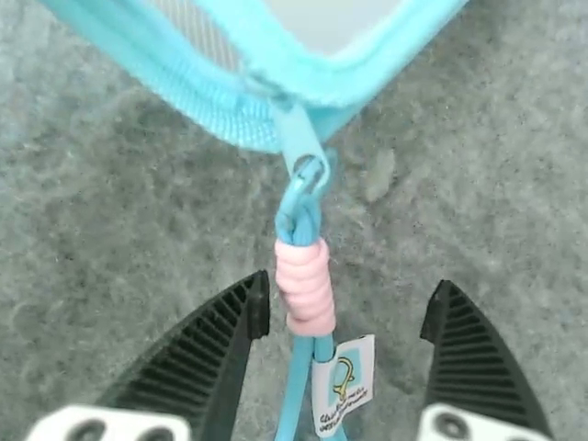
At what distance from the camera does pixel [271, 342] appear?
Around 169 millimeters
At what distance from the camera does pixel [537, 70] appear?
Around 188 millimeters
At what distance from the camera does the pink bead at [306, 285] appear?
Around 118 millimeters
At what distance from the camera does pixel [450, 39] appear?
Around 187 millimeters
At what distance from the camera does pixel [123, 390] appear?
Around 80 millimeters
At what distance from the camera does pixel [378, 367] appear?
Around 169 millimeters
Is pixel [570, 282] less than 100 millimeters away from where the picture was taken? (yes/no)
No
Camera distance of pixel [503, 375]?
Around 89 millimeters
